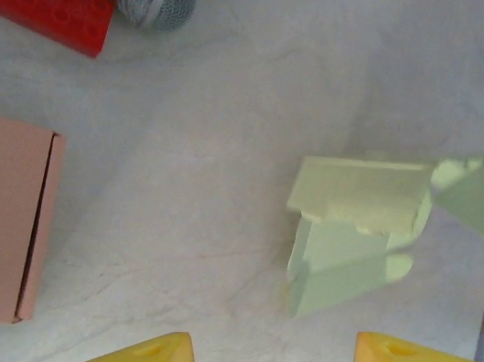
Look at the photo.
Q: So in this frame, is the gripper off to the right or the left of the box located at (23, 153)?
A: Right.
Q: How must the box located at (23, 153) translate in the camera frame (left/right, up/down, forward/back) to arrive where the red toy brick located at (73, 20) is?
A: Right 11 mm, up 79 mm, forward 25 mm.
